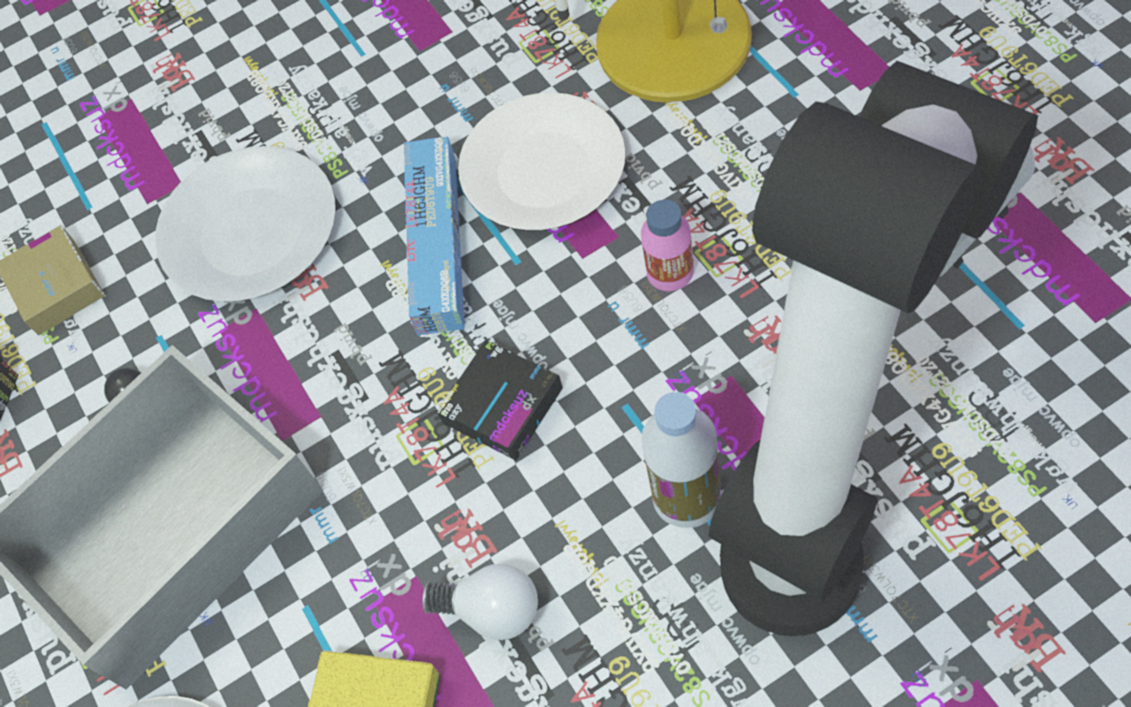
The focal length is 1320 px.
Guess how far the plate seen at column 245, row 224 is from the lens. A rough figure will do. Approximately 4 ft.
Tell me if the box seen at column 500, row 399 is nearer to the camera than 8 ft. Yep.
What's the depth to the point at column 718, row 22? A rough figure will do. Approximately 4 ft.
I need to know which of the point at column 762, row 97 and the point at column 1100, row 415 is farther from the camera. The point at column 762, row 97.
In this picture, how far from the camera is the point at column 781, row 268? A rough figure will do. Approximately 4 ft.
From this vantage point, how far off is the point at column 511, row 191? A rough figure will do. Approximately 4 ft.
From the camera's point of view, is the point at column 193, row 189 more than 8 ft away? Nope.
